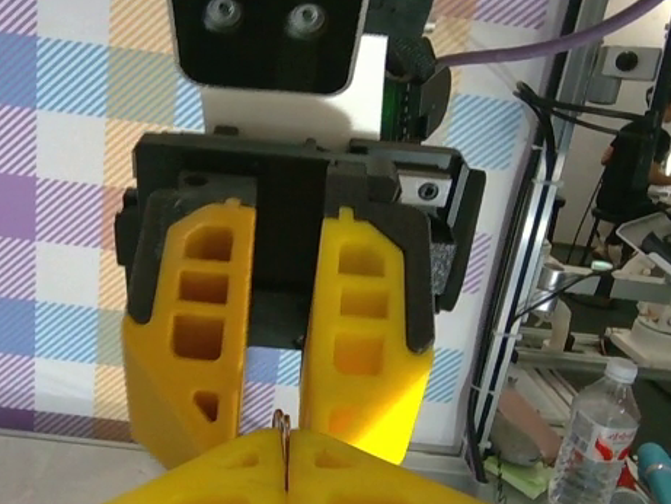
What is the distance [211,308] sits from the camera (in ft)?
0.388

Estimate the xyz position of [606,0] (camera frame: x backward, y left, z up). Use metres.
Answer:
(-0.689, -0.313, 0.292)

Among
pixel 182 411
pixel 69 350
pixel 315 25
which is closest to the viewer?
pixel 182 411

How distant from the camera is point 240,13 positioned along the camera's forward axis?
12.6 centimetres

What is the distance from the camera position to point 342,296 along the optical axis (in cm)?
12.6

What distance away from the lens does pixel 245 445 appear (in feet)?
0.273

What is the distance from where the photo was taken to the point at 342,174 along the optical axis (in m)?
0.148

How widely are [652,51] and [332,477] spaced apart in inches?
29.56

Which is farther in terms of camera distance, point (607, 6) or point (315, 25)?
point (607, 6)

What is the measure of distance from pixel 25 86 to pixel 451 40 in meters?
0.531

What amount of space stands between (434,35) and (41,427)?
77.5cm

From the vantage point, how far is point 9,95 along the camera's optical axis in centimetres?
67.5

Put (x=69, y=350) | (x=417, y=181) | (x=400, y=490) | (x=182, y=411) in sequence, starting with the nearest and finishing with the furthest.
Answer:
(x=400, y=490) < (x=182, y=411) < (x=417, y=181) < (x=69, y=350)

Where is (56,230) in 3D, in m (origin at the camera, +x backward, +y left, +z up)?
(-0.732, 0.374, 0.028)

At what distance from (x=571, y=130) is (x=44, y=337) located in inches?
29.56

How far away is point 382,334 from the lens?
0.121 meters

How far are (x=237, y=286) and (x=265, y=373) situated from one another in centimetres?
72.3

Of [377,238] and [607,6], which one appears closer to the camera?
[377,238]

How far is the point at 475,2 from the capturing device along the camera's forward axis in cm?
70.2

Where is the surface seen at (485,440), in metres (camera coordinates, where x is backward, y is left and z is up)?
(-0.850, -0.215, -0.273)

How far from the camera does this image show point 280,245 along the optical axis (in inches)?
6.54

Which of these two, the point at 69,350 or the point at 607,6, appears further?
the point at 69,350

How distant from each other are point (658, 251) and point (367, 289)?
595 millimetres
